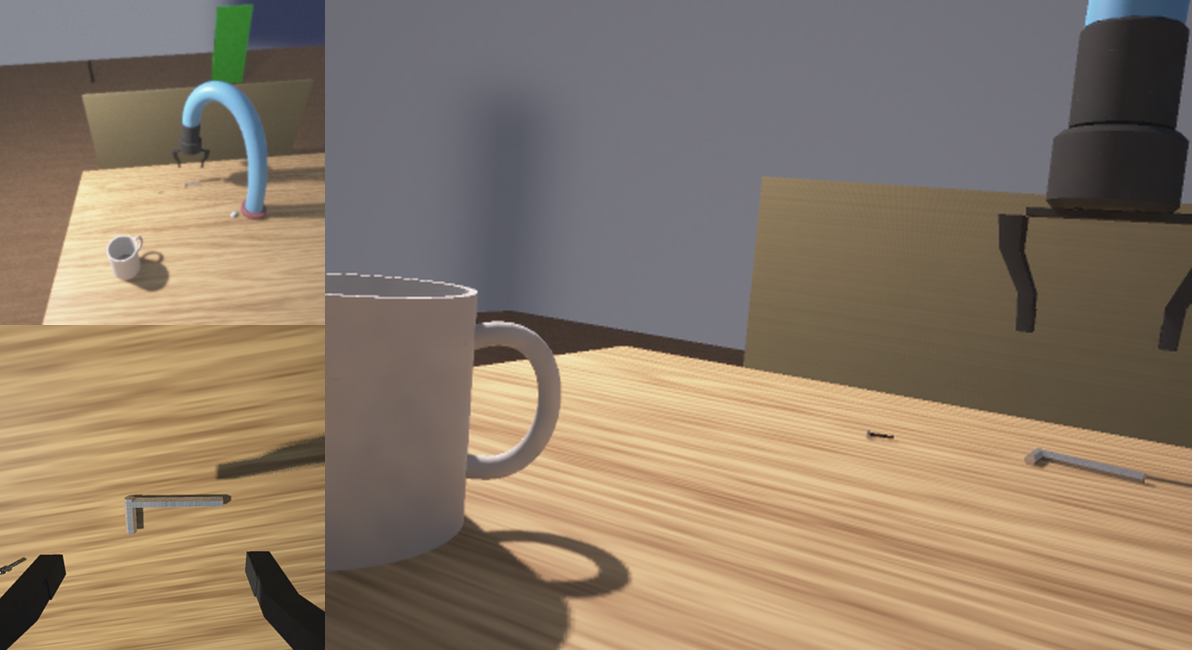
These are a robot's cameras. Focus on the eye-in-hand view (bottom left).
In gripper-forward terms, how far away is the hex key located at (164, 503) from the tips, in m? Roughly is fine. 0.08
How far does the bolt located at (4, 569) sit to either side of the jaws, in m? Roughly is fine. 0.12 to the left
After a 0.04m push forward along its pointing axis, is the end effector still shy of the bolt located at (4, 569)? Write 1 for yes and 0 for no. 1
